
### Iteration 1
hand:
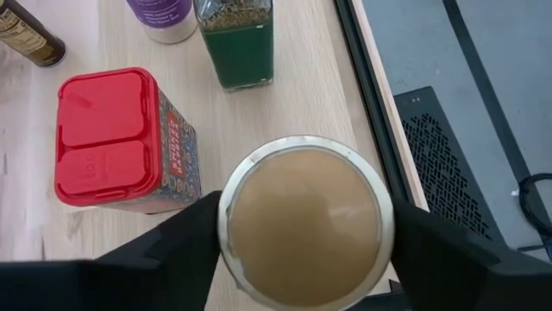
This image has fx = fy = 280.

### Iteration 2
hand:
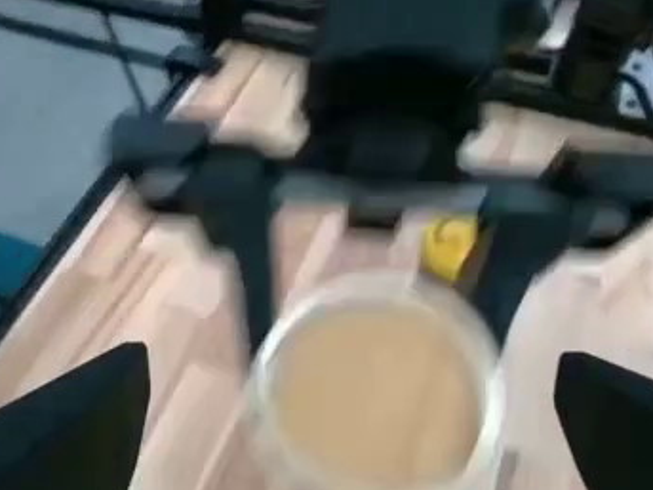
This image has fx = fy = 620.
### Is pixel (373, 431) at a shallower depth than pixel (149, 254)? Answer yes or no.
Yes

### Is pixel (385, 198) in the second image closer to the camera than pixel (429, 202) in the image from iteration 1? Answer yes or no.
Yes

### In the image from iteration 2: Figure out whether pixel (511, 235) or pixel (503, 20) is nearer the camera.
Pixel (503, 20)

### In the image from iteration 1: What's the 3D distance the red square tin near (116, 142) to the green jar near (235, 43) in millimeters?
About 87 millimeters

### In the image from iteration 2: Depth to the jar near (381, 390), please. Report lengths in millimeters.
About 146 millimeters

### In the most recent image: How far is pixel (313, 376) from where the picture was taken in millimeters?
About 146 millimeters

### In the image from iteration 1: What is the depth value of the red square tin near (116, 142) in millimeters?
About 130 millimeters

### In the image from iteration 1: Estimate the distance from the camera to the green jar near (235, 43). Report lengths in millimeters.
About 166 millimeters

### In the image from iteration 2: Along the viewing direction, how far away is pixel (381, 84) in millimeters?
About 183 millimeters

